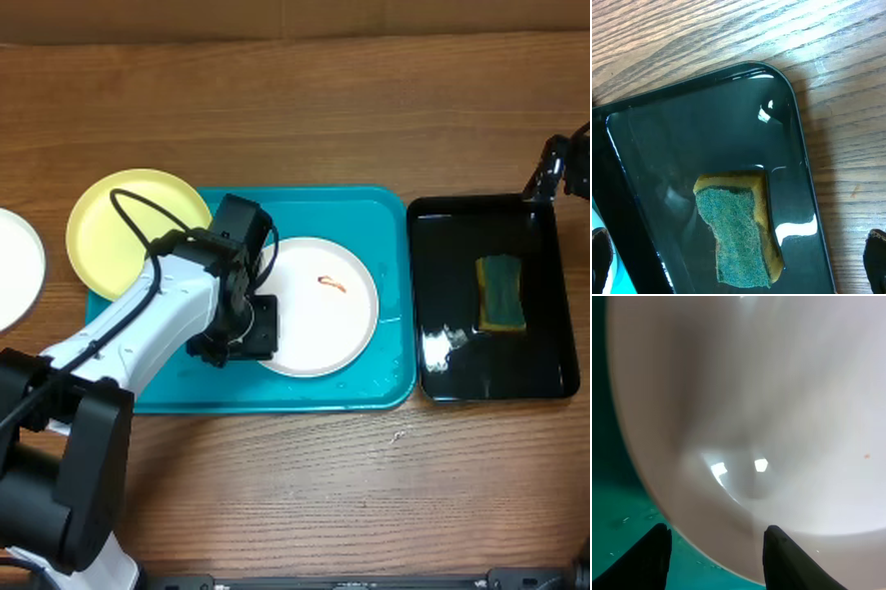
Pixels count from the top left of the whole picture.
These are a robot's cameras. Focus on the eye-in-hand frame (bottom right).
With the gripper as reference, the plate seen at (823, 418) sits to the right.
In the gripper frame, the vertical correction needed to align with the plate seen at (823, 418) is 37 mm up.
